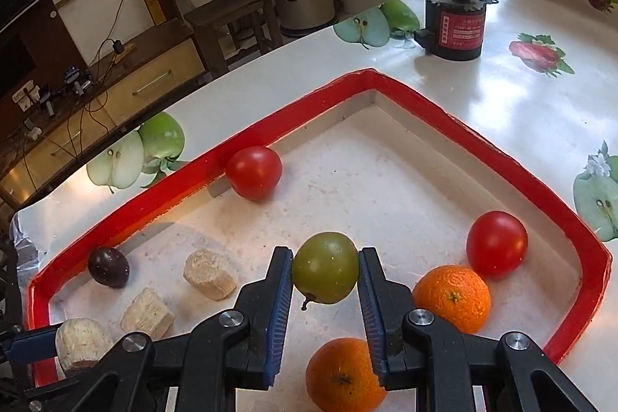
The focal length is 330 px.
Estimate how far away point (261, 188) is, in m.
0.19
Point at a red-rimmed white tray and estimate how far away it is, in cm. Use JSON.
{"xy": [406, 156], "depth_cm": 20.5}
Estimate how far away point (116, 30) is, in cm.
151.5
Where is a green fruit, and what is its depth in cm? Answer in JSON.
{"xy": [324, 270], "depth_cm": 11.4}
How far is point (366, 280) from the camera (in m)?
0.10
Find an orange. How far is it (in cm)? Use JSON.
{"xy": [341, 382], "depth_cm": 10.4}
